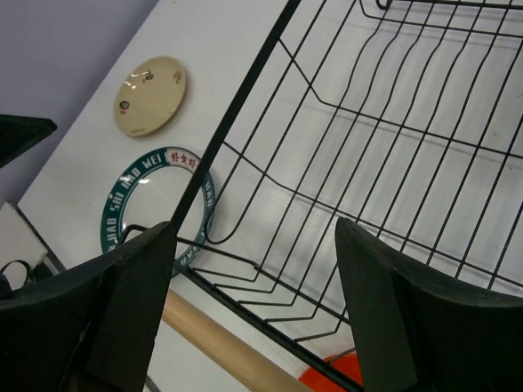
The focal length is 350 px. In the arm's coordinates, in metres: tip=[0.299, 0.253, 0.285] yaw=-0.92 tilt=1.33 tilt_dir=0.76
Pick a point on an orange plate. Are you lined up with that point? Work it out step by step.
Orange plate: at (348, 364)
Going straight down, the gripper lands at: (362, 295)
Offset right in the picture ≈ -0.018 m
Offset up in the picture ≈ -0.064 m
Picture right, in the arm's axes = (cos(yaw), sin(yaw)) = (cos(-0.92), sin(-0.92)) = (0.606, -0.796)
Picture up, in the arm's axes = (-sin(yaw), cos(yaw)) = (0.796, 0.606)
Move = offset right * picture right + offset up * picture up = -0.018 * (0.606, -0.796) + (-0.064) * (0.796, 0.606) = (-0.062, -0.024) m
Goal = tip + move = (0.299, 0.253) + (-0.062, -0.024) = (0.237, 0.229) m
Distance to move = sqrt((-0.062)^2 + (-0.024)^2) = 0.066 m
Lined up (within 0.02 m)? 0.066 >= 0.02, so no
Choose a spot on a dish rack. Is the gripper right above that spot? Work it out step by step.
Dish rack: at (389, 109)
Going straight down, the gripper lands at: (362, 295)
Offset right in the picture ≈ 0.060 m
Offset up in the picture ≈ 0.209 m
Picture right, in the arm's axes = (cos(yaw), sin(yaw)) = (cos(-0.92), sin(-0.92)) = (0.606, -0.796)
Picture up, in the arm's axes = (-sin(yaw), cos(yaw)) = (0.796, 0.606)
Move = offset right * picture right + offset up * picture up = 0.060 * (0.606, -0.796) + 0.209 * (0.796, 0.606) = (0.203, 0.079) m
Goal = tip + move = (0.299, 0.253) + (0.203, 0.079) = (0.502, 0.332) m
Distance to move = sqrt(0.203^2 + 0.079^2) = 0.218 m
Lined up (within 0.02 m)? 0.218 >= 0.02, so no
